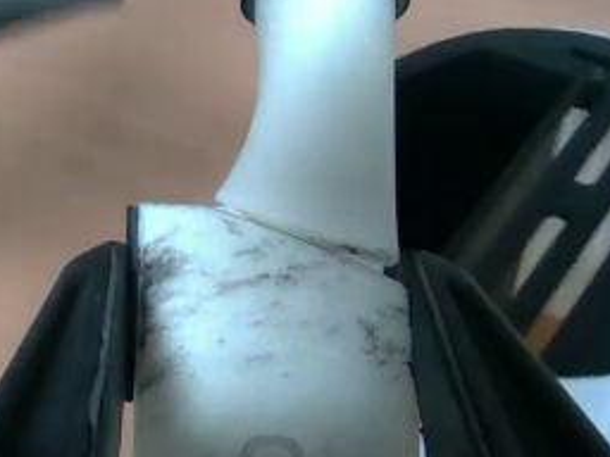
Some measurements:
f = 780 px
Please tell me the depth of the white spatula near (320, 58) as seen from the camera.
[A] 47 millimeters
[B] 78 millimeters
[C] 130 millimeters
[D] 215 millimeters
[C]
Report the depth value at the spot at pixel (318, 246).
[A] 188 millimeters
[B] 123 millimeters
[B]
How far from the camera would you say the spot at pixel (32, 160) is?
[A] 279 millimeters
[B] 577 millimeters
[B]
